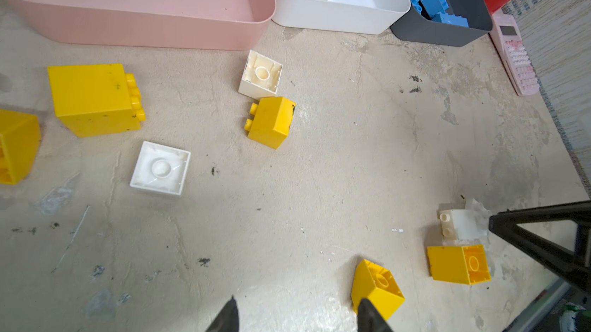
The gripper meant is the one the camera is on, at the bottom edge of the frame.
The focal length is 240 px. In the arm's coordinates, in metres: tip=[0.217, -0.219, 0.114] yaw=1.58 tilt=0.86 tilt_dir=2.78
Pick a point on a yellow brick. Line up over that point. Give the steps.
Yellow brick: pixel (377, 287)
Spot straight below the gripper: (245, 285)
Gap right in the picture ≈ 0.100 m
Gap up in the picture ≈ -0.004 m
Picture right, in the arm's axes = (cos(yaw), sin(yaw)) = (cos(1.58), sin(1.58)) = (-0.009, 1.000)
Picture up, in the arm's axes = (-sin(yaw), cos(yaw)) = (-1.000, -0.009)
Move = gap right × picture right + gap up × picture up = 0.100 × (-0.009, 1.000) + (-0.004) × (-1.000, -0.009) = (0.003, 0.100) m
Goal = tip + move = (0.217, -0.219) + (0.003, 0.100) = (0.220, -0.119) m
Length of the move = √(0.003² + 0.100²) = 0.100 m
Already lined up (within 0.02 m)? 0.100 ≥ 0.02, so no
